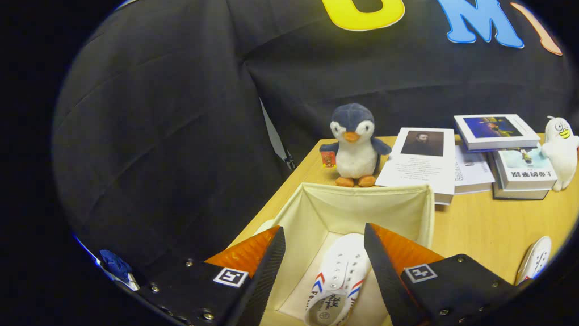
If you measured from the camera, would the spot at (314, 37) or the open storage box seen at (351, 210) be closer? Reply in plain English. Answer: I'd say the open storage box seen at (351, 210).
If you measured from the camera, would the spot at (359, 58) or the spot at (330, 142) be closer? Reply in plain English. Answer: I'd say the spot at (359, 58).
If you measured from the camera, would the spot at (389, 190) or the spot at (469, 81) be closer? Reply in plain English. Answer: I'd say the spot at (389, 190).
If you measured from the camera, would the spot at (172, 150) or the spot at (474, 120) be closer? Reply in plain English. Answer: I'd say the spot at (474, 120).
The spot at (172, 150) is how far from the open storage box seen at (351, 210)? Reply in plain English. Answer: Around 75.0 centimetres.
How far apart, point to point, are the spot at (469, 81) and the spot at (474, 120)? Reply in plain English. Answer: Best guess: 22.3 centimetres.
